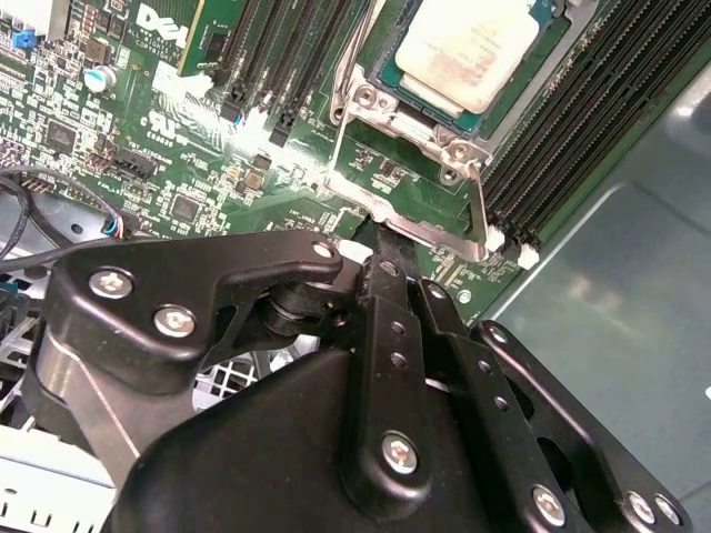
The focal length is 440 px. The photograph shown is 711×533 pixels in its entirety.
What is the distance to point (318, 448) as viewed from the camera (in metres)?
0.06

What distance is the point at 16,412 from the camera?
0.605 ft

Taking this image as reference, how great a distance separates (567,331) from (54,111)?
0.23 metres

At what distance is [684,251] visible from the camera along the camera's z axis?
0.15 metres

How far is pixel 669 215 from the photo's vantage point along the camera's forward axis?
6.46 inches

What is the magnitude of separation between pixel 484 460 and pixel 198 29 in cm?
14.4

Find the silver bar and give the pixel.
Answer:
[422,228]

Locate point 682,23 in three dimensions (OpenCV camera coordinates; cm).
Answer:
(12.5, -9.1, 16.5)

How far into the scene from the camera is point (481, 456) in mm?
74

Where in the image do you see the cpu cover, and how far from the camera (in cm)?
(372,112), 18.0 cm

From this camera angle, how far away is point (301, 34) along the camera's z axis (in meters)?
0.17

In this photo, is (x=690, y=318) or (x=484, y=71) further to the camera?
(x=484, y=71)

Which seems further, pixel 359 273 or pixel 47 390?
pixel 359 273

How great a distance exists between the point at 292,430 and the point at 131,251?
43 millimetres

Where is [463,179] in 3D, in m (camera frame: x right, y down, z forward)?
(0.050, -0.039, 0.199)

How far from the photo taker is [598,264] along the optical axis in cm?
18.6

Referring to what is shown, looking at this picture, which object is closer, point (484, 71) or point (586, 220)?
point (484, 71)

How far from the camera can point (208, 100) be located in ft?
0.59

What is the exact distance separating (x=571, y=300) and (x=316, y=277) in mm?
133
